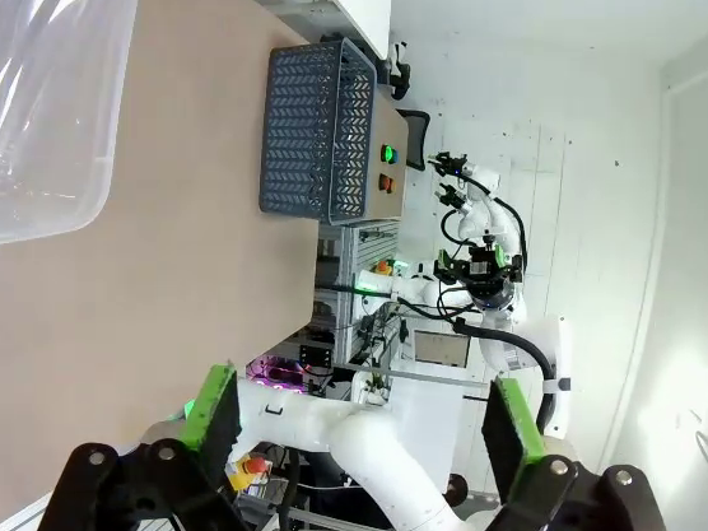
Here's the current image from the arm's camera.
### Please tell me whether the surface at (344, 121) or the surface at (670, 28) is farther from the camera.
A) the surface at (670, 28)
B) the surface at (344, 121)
A

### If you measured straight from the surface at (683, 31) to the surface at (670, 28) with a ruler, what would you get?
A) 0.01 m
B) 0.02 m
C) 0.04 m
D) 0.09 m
D

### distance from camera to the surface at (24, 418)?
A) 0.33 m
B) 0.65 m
A

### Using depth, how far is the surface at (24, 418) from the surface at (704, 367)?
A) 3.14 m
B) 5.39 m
A

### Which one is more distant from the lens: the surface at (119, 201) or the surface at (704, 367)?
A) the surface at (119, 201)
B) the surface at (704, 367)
B

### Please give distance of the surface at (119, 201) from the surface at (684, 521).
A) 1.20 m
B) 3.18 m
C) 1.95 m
B

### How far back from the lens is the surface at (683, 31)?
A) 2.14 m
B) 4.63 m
A

